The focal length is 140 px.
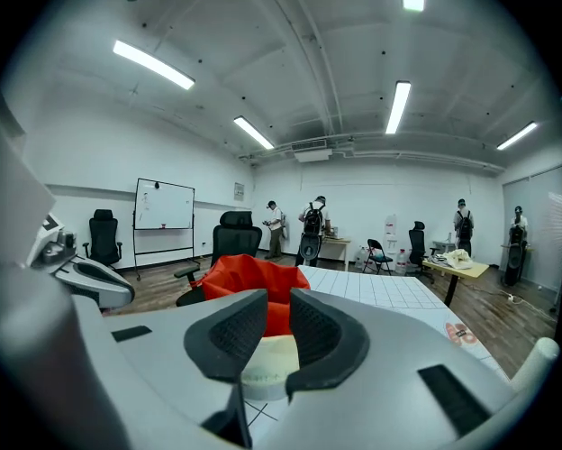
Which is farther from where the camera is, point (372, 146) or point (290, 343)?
point (372, 146)

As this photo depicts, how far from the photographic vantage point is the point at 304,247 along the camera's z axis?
88.99 inches

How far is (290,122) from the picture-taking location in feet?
9.161

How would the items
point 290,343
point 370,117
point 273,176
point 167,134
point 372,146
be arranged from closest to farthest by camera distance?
point 290,343
point 167,134
point 370,117
point 372,146
point 273,176

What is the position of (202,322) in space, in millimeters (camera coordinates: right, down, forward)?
(-33, 41, 45)

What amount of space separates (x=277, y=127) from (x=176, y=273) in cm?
362.0

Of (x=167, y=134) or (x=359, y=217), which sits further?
(x=359, y=217)

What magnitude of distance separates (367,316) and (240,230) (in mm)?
1269

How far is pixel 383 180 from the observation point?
290.0cm

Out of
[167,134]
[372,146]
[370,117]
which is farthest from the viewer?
[372,146]

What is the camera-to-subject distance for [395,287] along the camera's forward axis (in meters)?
0.565

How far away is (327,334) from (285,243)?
13.530 feet

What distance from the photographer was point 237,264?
26.6cm

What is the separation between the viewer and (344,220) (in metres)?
3.357

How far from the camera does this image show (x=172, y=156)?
88.62 inches

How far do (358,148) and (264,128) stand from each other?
2435 mm

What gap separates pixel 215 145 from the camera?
125.56 inches

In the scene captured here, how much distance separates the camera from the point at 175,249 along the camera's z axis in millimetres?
2556

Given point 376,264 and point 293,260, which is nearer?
point 376,264

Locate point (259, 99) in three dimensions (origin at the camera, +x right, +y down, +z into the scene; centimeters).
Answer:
(-41.5, -248.2, 210.4)

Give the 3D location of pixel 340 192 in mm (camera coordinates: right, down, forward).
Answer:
(1601, -862, 3418)

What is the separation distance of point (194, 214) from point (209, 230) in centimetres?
62.1

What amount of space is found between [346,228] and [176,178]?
164.82 inches
